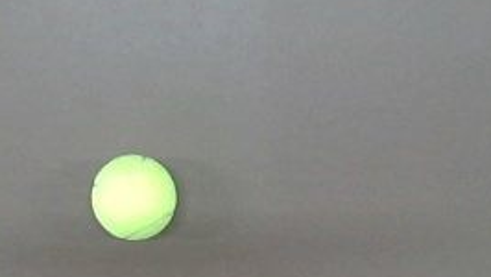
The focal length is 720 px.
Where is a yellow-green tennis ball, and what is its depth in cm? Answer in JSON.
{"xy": [133, 192], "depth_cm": 53.3}
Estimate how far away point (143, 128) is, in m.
0.569
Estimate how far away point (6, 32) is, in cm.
56.2
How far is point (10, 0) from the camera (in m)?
0.558
